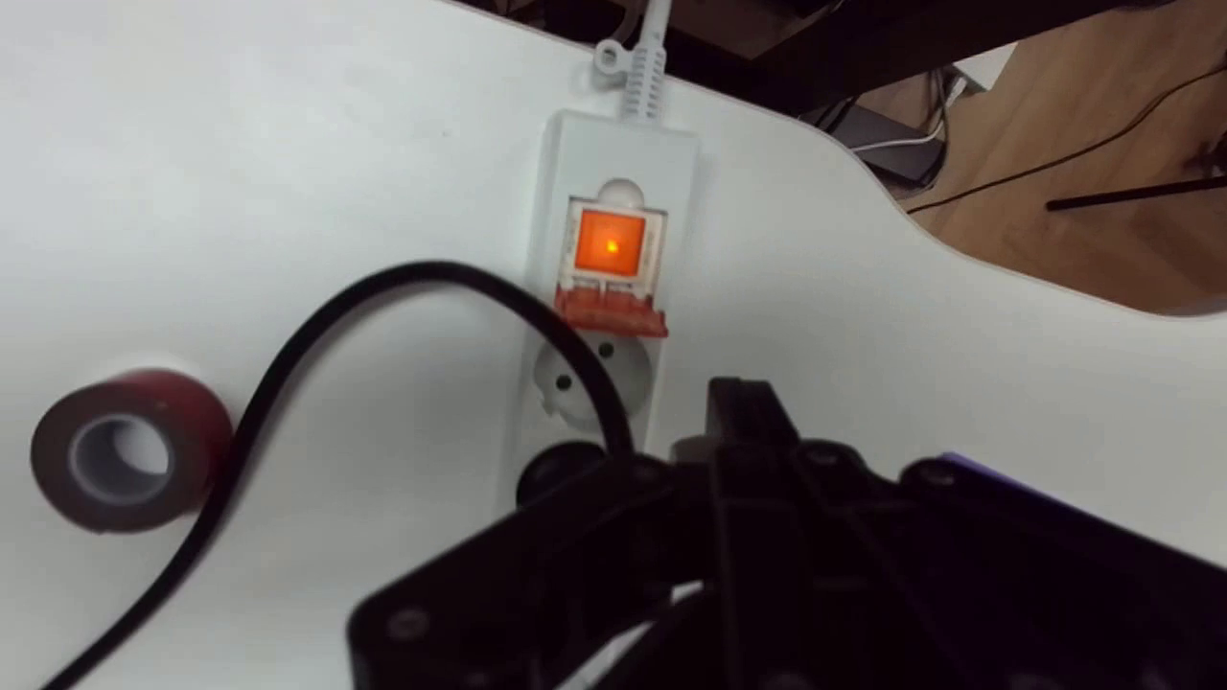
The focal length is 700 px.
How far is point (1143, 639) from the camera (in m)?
0.096
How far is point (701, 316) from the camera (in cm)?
27.6
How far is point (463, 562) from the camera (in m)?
0.097
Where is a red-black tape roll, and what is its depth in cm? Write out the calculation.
Position in the image: (112, 496)
Edge pixels: (108, 380), (159, 524)
Span in the image = √((159 − 108)² + (524 − 380)²) = 153 px
Physical span ≈ 5.1 cm
Depth = focal length × physical span ÷ span in the image = 700 × 5.1 ÷ 153 = 23.3 cm
